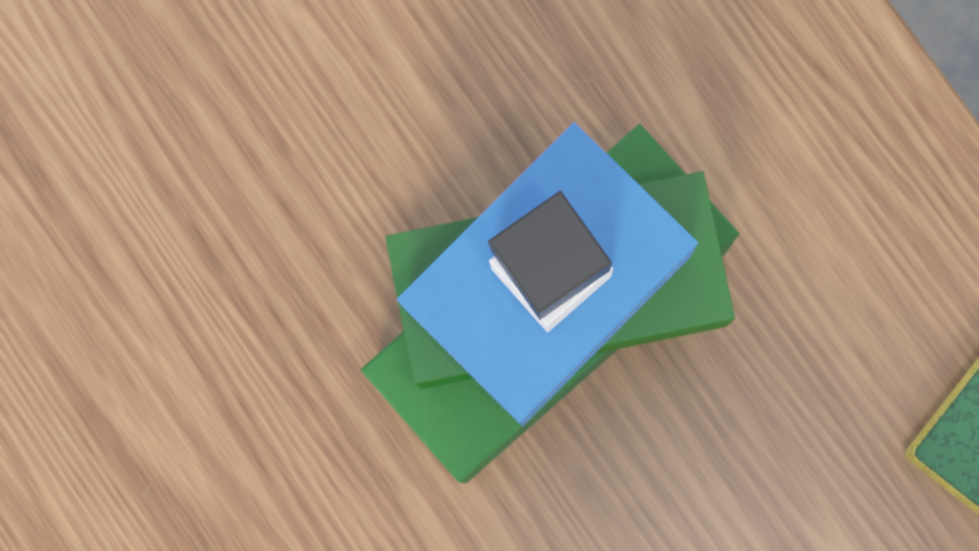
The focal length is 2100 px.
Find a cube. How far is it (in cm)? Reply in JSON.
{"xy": [550, 255], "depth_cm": 68.5}
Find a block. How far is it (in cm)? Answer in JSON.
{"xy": [502, 320], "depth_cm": 74.3}
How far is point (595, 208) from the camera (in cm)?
74.6
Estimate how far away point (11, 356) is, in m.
0.92
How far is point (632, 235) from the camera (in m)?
0.74
